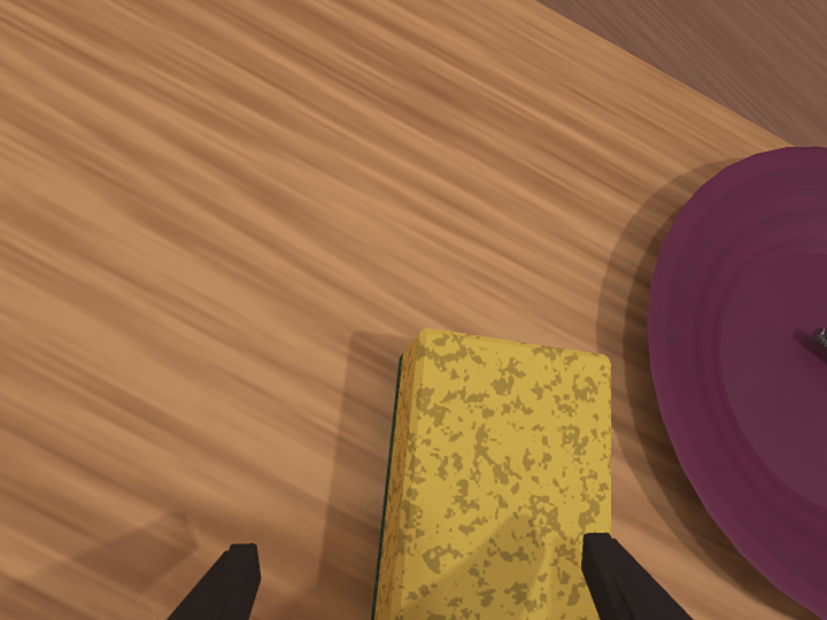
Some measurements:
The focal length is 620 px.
Operator: Gripper pointing at the sponge with under 8 mm of offset from its axis?
Robot: no
Operator: how far to the spot at pixel 175,15 from gripper tips in each direction
[millimeters]
Robot: left: 89, up: 133, forward: 132
Operator: How far left or right should I steer the arm to line up with the spot at pixel 781,84 (millimeters)?
Robot: right: 169
Operator: how much to nudge the hand left or right for the spot at pixel 740,101
[millimeters]
Robot: right: 145
Operator: how far is the spot at pixel 781,84 off the gripper line vertically in the hand cam
[millimeters]
Robot: up: 110
Operator: how much further does the gripper need to advance to be level with the sponge
[millimeters] Leave out the unit.
Robot: 22
